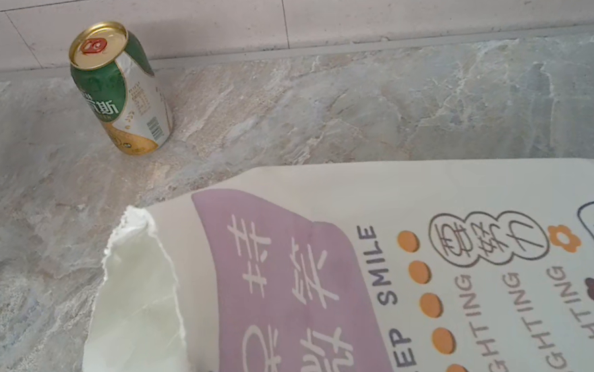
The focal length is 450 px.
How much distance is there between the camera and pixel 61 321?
1.171 ft

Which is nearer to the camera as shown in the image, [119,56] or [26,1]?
[119,56]

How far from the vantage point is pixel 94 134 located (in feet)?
1.489

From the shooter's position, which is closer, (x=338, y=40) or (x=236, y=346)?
(x=236, y=346)

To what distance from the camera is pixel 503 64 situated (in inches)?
17.36

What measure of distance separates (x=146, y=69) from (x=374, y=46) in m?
0.232

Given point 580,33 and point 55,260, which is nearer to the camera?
point 55,260

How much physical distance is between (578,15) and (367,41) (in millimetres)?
187

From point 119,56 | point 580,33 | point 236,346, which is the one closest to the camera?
point 236,346

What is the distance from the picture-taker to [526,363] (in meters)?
0.178

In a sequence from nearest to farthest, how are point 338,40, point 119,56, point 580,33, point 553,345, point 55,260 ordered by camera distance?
point 553,345 < point 119,56 < point 55,260 < point 580,33 < point 338,40

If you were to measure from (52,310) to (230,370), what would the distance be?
1.055 feet

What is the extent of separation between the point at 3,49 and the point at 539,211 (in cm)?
60.0

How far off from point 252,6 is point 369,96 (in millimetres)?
153

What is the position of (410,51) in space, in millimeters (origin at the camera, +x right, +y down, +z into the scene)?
(104, -122, 461)

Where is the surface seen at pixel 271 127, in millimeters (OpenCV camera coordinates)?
(-28, -51, 433)

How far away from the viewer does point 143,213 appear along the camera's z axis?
0.431 feet

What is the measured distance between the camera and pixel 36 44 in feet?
1.698

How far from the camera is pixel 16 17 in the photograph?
48.4 centimetres

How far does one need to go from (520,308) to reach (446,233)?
0.036 m

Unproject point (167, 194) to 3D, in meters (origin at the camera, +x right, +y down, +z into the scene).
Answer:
(-0.123, 0.008, 0.408)

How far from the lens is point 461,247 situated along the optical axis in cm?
20.8

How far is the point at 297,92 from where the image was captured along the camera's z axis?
0.452m
